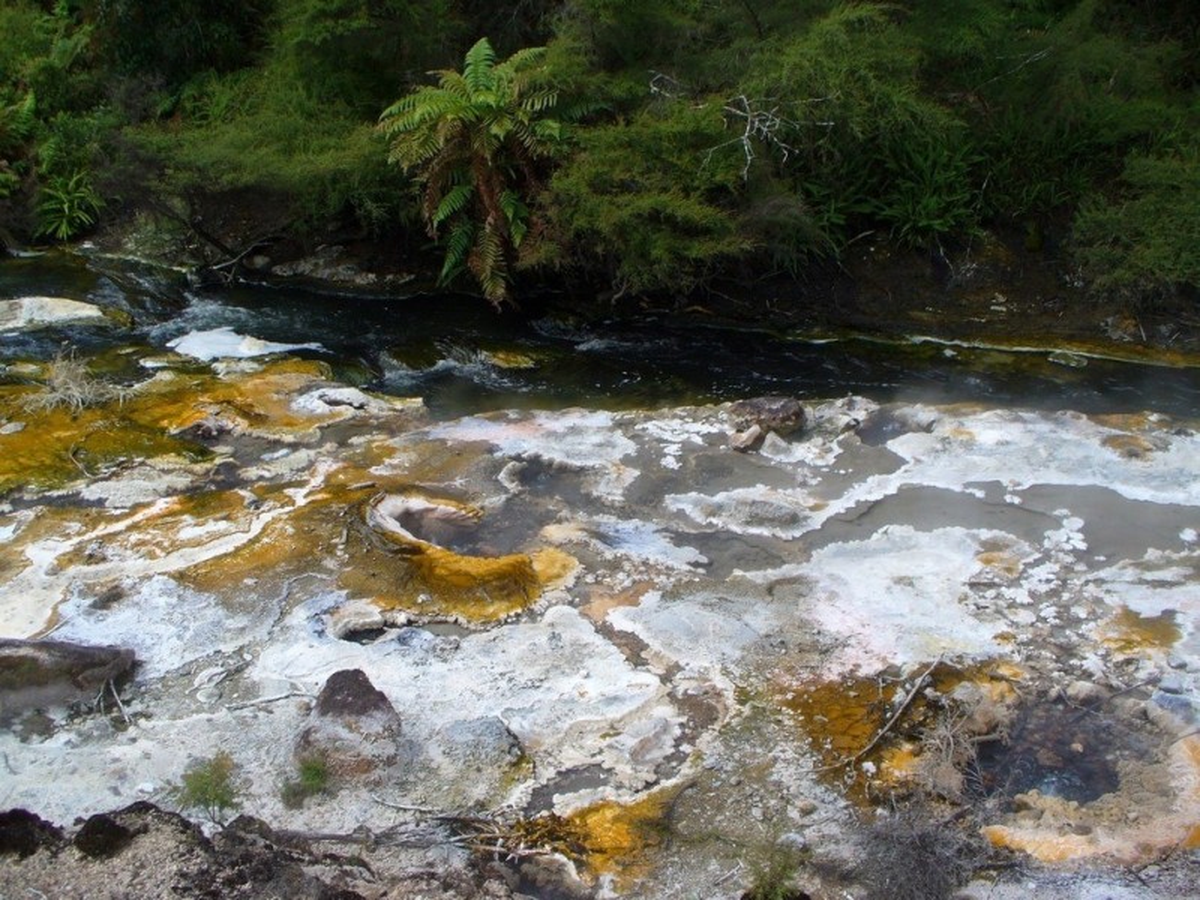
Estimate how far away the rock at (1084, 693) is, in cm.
532.2
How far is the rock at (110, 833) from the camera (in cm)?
453.5
